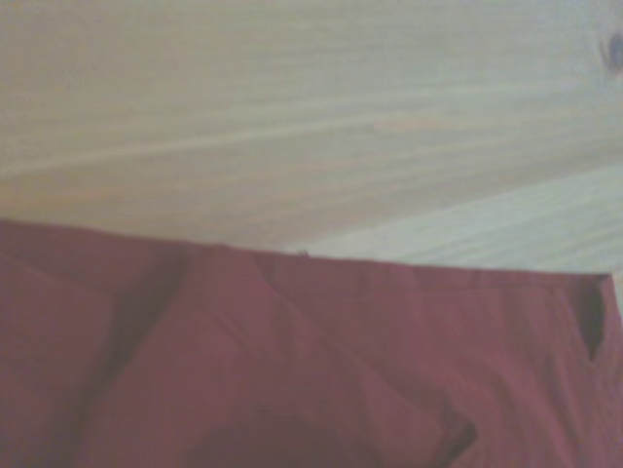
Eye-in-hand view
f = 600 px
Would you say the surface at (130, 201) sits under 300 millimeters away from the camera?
yes
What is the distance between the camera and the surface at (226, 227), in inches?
About 7 inches from the camera.
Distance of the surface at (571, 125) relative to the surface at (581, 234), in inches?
Estimated: 2 inches.
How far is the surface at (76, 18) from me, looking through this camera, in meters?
Estimated at 0.17 meters.
